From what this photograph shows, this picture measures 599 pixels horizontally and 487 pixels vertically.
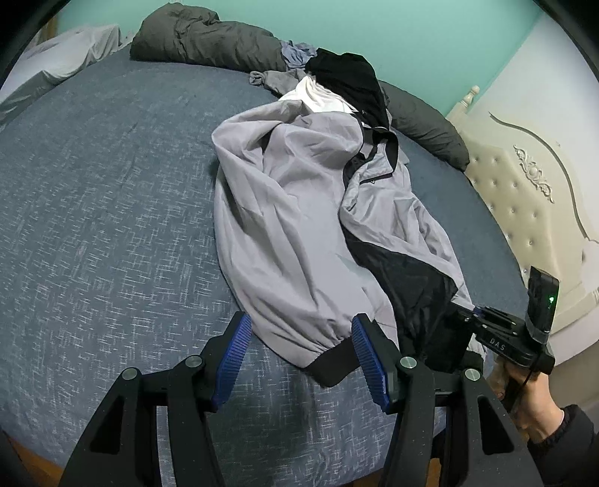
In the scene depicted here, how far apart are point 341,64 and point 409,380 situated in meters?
0.859

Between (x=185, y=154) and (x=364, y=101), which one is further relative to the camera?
(x=364, y=101)

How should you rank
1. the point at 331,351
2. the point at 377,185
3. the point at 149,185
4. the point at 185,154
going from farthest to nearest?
the point at 377,185, the point at 185,154, the point at 149,185, the point at 331,351

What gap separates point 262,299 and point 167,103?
510 mm

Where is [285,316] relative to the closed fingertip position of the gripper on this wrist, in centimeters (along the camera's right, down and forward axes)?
(-1.4, 2.3, 8.2)

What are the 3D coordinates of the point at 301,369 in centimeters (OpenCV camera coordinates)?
(0.1, 12.5, 22.7)

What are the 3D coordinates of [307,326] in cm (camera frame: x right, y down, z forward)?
(0.7, 6.7, 20.8)

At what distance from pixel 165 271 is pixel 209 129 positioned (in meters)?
0.315

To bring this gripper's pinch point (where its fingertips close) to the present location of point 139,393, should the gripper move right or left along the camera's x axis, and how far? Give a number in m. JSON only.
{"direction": "left", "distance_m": 0.055}

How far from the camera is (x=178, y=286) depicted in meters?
0.221

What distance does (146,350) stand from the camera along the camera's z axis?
6.66 inches

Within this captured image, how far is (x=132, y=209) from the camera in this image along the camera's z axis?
0.769 ft

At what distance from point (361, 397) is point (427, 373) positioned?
213 mm

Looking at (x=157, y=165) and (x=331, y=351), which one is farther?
(x=157, y=165)

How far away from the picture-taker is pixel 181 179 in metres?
0.293

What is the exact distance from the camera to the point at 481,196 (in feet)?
3.185

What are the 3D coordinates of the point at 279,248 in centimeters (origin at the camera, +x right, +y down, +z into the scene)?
(-2.0, -0.7, 23.0)

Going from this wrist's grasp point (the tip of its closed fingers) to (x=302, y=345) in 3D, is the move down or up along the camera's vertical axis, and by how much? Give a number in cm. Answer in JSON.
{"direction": "down", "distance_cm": 5.5}

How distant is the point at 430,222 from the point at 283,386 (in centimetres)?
47.6

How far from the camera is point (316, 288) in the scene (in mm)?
209

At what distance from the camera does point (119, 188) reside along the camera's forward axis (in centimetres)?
23.7

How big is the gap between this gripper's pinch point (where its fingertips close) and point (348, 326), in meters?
0.090

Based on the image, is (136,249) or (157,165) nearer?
(136,249)

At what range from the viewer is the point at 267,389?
202 millimetres

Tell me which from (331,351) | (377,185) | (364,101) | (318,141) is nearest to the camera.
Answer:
(331,351)

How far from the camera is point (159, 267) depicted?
0.722 feet

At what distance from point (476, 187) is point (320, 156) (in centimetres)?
116.9
